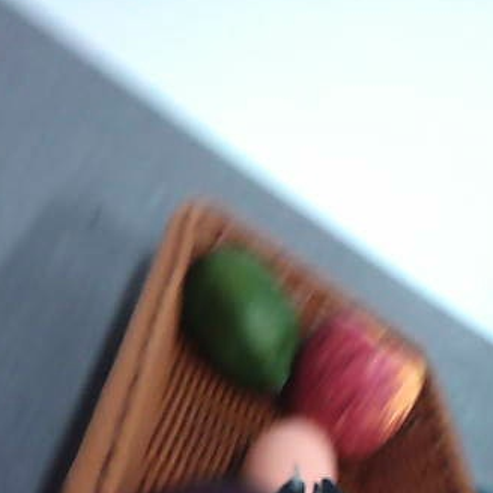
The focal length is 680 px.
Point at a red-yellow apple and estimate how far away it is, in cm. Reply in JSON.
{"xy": [355, 388], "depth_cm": 35.7}
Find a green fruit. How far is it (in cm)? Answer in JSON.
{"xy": [242, 320], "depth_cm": 35.7}
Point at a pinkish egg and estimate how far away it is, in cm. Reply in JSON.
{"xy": [290, 453], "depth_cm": 30.3}
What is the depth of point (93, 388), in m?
0.326
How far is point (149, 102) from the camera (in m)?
0.673
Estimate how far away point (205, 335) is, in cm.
36.6
